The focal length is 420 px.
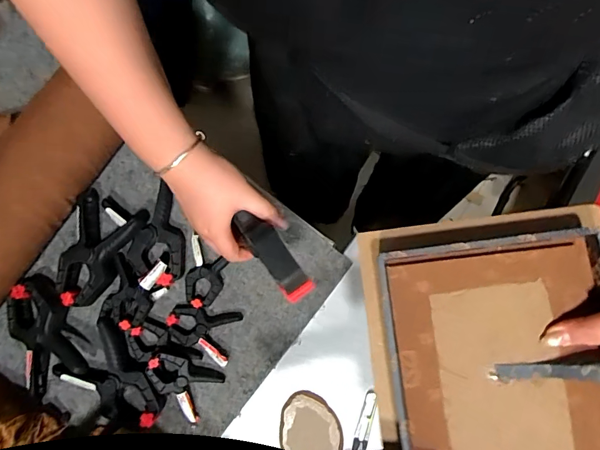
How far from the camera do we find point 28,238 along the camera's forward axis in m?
0.61

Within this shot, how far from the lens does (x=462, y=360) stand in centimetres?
34.4

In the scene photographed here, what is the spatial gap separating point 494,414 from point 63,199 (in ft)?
1.96

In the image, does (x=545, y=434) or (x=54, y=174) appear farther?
(x=54, y=174)

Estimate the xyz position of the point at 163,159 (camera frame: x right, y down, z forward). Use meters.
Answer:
(-0.132, -0.063, 0.407)

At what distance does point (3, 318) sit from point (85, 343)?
14.1cm

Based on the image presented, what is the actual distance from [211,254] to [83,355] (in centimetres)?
24.2

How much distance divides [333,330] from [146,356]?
283 mm

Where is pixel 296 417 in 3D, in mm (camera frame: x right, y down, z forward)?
(-5, 291, 636)

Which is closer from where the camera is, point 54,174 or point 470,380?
point 470,380

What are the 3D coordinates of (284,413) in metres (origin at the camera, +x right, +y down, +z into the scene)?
(-0.024, 0.284, 0.636)

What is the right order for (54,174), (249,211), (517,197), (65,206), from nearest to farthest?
(249,211) < (54,174) < (65,206) < (517,197)

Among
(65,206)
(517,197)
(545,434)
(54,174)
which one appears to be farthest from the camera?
(517,197)

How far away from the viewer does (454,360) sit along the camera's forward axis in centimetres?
34.5

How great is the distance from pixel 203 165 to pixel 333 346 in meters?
0.37

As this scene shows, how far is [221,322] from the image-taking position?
25.57 inches

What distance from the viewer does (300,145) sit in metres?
0.60

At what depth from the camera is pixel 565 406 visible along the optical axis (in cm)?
32.2

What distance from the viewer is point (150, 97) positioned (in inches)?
15.35

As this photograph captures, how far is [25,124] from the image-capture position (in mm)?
591

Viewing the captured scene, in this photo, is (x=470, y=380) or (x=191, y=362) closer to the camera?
(x=470, y=380)

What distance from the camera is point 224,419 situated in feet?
2.08

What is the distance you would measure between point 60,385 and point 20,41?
1.969 ft
